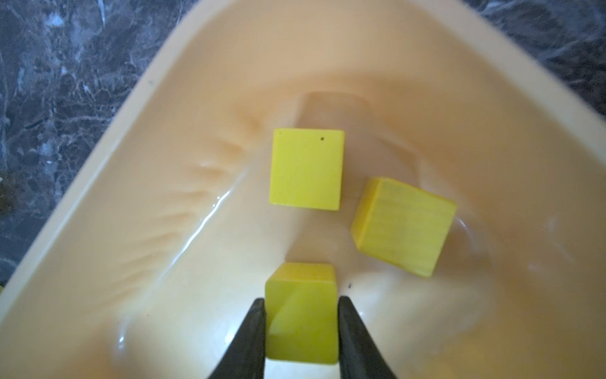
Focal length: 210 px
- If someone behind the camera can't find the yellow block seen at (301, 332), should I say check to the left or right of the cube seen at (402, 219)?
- Left.
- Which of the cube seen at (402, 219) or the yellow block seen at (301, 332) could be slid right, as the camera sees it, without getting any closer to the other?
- The cube.
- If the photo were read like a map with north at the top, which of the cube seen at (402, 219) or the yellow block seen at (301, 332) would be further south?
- The yellow block.
